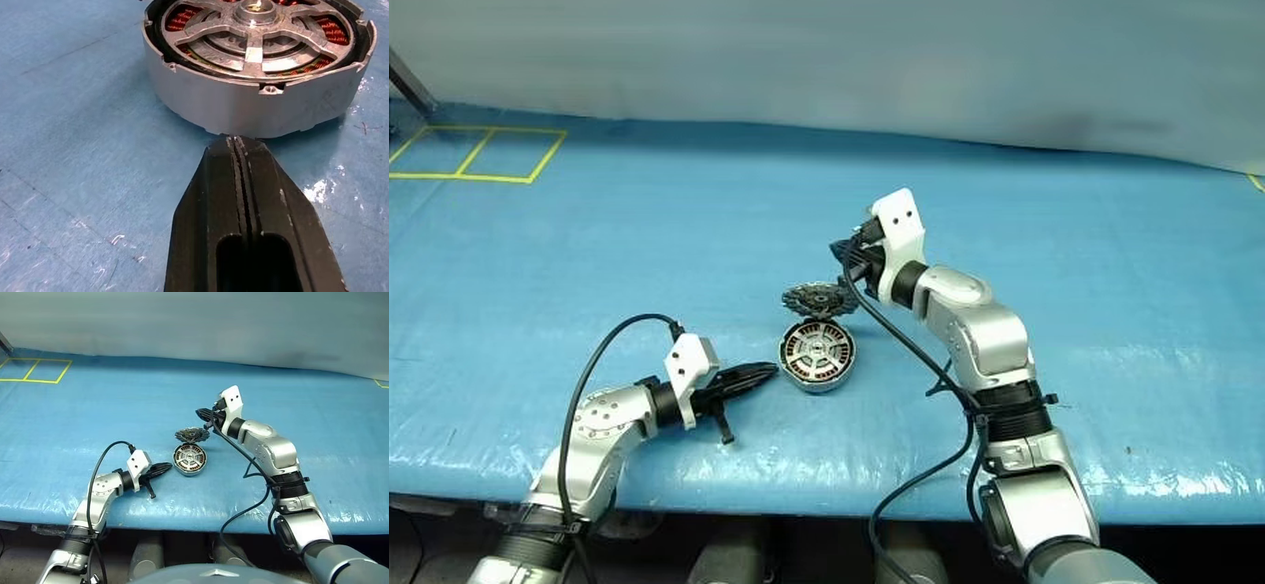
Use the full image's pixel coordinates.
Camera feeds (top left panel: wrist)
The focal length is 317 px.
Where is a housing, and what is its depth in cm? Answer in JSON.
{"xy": [259, 98], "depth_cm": 10.1}
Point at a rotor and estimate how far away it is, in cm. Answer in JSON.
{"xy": [255, 30], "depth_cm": 12.5}
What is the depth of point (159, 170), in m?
0.117
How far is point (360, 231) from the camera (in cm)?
9.8
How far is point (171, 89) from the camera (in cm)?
11.2
